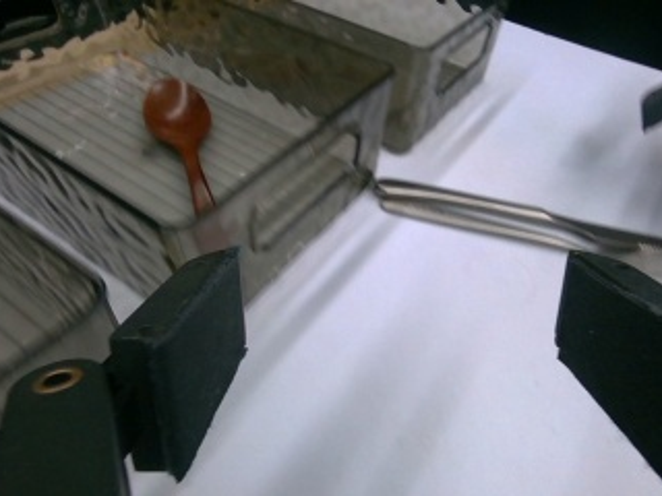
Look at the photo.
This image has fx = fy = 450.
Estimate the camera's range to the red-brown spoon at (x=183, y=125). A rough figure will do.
29 centimeters.
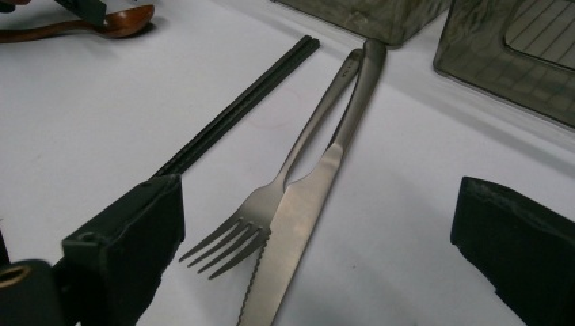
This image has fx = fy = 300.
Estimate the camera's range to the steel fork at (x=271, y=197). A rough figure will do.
16 centimeters.
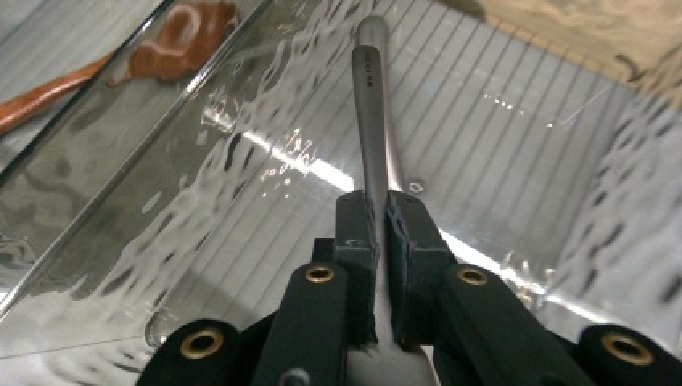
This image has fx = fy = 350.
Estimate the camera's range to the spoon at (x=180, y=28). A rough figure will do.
13 centimeters.
